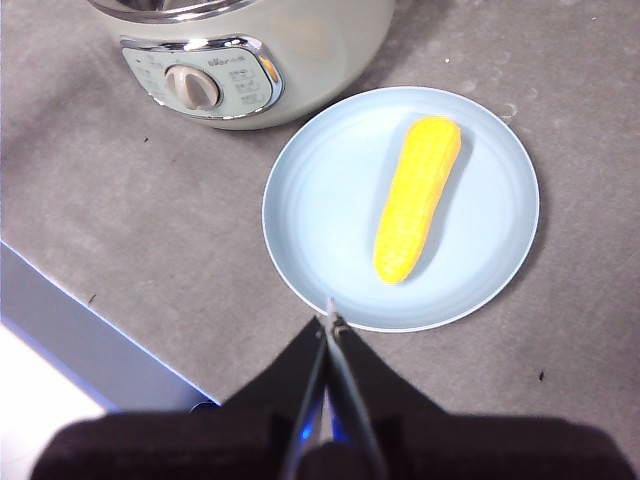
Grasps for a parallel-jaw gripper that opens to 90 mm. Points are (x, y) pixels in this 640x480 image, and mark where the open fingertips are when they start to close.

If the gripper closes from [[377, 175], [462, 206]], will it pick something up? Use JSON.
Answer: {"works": true}

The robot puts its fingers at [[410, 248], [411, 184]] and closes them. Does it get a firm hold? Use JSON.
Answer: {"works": false, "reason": "too_narrow"}

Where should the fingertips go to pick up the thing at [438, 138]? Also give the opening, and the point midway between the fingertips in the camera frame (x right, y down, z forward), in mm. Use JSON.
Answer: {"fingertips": [[378, 197], [451, 214]], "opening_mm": 57, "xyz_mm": [65, -25, 341]}

